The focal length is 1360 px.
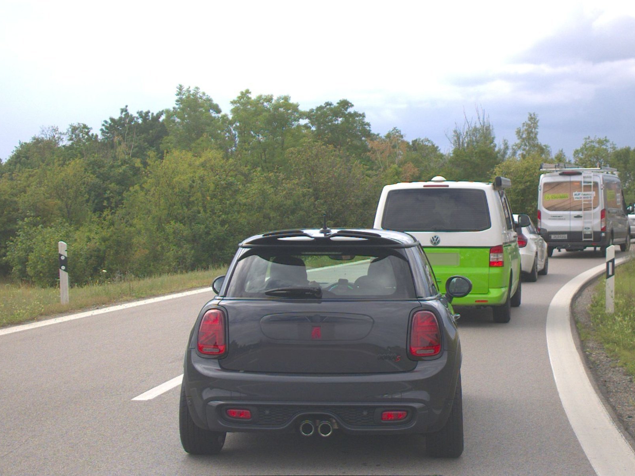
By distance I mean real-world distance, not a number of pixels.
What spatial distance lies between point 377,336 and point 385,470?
34.6 inches

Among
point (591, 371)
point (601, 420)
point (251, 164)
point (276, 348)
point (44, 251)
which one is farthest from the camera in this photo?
point (251, 164)

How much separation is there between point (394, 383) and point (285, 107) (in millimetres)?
55434

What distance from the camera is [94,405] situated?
423 inches

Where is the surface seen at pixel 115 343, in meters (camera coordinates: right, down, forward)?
(-2.40, 1.24, 16.14)

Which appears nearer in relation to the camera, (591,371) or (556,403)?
(556,403)

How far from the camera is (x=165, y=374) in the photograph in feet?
42.9

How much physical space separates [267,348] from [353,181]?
46.5 meters

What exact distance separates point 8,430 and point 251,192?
4585cm

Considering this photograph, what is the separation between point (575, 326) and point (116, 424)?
31.0 feet

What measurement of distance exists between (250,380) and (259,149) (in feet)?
172

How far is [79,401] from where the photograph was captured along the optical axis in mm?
11092

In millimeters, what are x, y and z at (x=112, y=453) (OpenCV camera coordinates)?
(-1297, 1355, 8621)

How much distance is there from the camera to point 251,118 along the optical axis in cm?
6183

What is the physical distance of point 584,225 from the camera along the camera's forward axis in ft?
126

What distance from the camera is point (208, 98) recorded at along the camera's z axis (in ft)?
203

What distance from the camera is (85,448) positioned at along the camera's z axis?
345 inches

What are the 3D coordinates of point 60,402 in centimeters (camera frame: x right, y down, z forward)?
(-208, 132, 1101)

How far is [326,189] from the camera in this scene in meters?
52.2

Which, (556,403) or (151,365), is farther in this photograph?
(151,365)

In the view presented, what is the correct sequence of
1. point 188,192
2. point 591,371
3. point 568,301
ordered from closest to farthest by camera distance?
1. point 591,371
2. point 568,301
3. point 188,192

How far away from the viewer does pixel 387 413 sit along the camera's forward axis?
25.2 ft

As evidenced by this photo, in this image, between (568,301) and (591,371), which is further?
(568,301)
